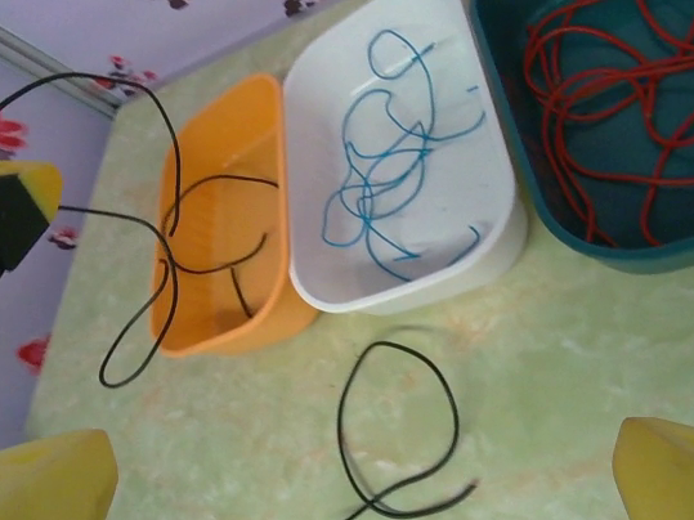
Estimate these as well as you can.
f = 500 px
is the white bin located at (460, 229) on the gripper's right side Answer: Yes.
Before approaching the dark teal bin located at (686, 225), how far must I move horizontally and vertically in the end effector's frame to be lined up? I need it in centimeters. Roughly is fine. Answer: 18cm right, then 3cm down.
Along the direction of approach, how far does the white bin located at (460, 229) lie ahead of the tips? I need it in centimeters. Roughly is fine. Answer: About 26cm.
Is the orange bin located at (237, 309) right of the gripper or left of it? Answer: Left.
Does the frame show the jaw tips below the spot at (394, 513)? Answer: No.
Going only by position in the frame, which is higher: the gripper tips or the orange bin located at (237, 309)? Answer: The orange bin located at (237, 309).
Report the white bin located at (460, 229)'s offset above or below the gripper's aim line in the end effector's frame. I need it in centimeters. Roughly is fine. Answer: 6cm down.
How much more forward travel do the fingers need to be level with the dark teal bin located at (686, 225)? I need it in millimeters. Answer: About 185mm.
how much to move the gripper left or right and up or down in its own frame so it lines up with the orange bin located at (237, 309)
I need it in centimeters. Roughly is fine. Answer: 11cm left, then 17cm down.
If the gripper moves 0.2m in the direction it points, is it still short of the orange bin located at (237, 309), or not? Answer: Yes.
